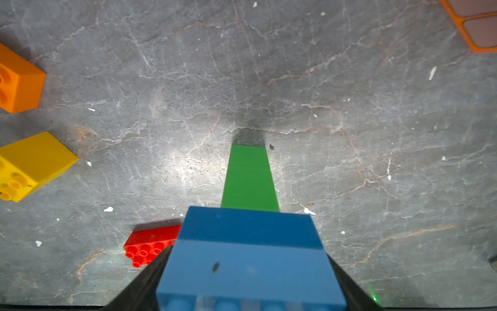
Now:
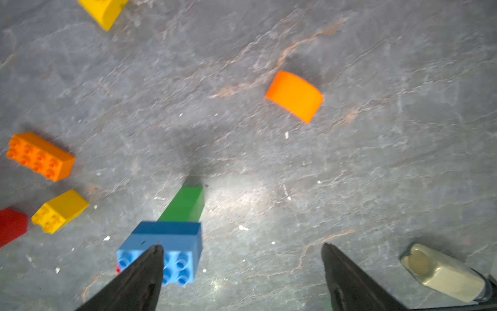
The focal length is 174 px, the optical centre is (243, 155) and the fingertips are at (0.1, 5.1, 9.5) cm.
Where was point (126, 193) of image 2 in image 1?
[141, 147]
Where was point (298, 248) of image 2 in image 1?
[373, 241]
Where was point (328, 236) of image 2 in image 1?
[418, 230]
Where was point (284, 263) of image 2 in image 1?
[347, 255]
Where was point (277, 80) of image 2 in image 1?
out of view
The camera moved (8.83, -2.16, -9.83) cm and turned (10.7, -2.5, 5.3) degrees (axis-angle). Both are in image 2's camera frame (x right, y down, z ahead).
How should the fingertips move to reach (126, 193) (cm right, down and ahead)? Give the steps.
In image 1: (141, 147)
Lens distortion: small
Without the rotation = (141, 147) rotated by (-10.7, 2.5, -5.3) degrees = (151, 188)
Parallax in x = 151 - 126 = 25 px
Pixels from centre = 151 - 243 = -92 px
Depth = (focal length · move right - pixels from centre · move ahead) / parallax = (174 · 8.83 - (-92) · (-9.83)) / 25 = (1536.42 - 904.36) / 25 = 632.06 / 25 = 25.3 cm
Right of the camera ≈ -16.9 cm
Down from the camera ≈ 5.2 cm
From the fingertips = (right, down, depth) - fingertips = (-16.9, 5.2, 25.3) - (0.1, 5.1, 9.5) = (-17.0, 0.1, 15.8) cm
Between the fingers? no
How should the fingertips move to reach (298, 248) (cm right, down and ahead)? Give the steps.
In image 1: (373, 241)
Lens distortion: small
Without the rotation = (373, 241) rotated by (-10.7, 2.5, -5.3) degrees = (412, 275)
Parallax in x = 412 - 298 = 114 px
Pixels from centre = 412 - 243 = 169 px
Depth = (focal length · move right - pixels from centre · move ahead) / parallax = (174 · 8.83 - 169 · (-9.83)) / 114 = (1536.42 - (-1661.27)) / 114 = 3197.69 / 114 = 28.0 cm
Right of the camera ≈ 8.9 cm
Down from the camera ≈ 14.0 cm
From the fingertips = (right, down, depth) - fingertips = (8.9, 14.0, 28.0) - (0.1, 5.1, 9.5) = (8.8, 8.9, 18.5) cm
Between the fingers? no
